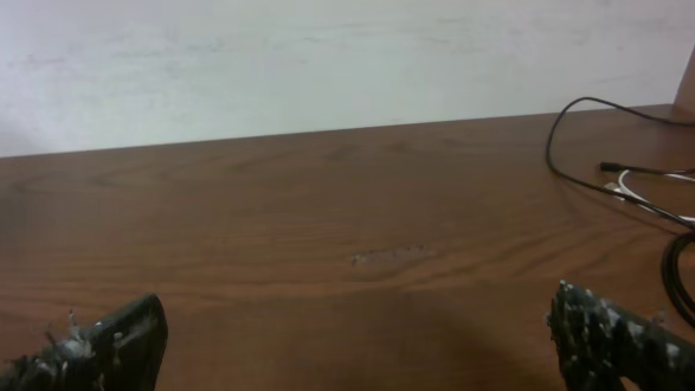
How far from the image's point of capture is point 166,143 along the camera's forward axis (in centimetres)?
61.4

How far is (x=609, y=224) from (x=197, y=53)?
55.6cm

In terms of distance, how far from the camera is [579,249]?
0.350 metres

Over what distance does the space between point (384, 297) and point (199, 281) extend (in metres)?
0.168

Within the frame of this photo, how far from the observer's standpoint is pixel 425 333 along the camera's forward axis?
0.288 metres

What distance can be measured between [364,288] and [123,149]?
1.596 ft

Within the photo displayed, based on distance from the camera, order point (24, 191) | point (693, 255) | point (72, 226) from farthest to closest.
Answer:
point (24, 191) → point (72, 226) → point (693, 255)

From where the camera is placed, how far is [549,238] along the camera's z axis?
0.365m

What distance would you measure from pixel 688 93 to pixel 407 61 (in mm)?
438

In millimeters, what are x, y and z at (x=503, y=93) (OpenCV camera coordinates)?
(246, -161, 600)

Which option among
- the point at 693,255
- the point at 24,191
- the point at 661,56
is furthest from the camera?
the point at 661,56

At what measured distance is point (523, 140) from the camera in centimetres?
54.2

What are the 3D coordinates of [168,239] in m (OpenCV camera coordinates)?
(-0.188, 0.047, 0.404)

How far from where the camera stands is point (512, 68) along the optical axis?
57.8cm

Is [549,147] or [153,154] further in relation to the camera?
[153,154]

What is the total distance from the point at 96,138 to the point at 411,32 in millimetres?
517

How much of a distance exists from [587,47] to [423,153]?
30.6 centimetres

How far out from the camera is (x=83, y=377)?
0.069m

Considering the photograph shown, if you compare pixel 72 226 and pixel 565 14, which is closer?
pixel 72 226

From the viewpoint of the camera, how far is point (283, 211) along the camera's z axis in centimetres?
43.4

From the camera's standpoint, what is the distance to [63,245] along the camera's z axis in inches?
16.07

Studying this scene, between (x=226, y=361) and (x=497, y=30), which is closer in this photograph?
(x=226, y=361)

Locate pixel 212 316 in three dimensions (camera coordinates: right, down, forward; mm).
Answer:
(-110, 99, 315)
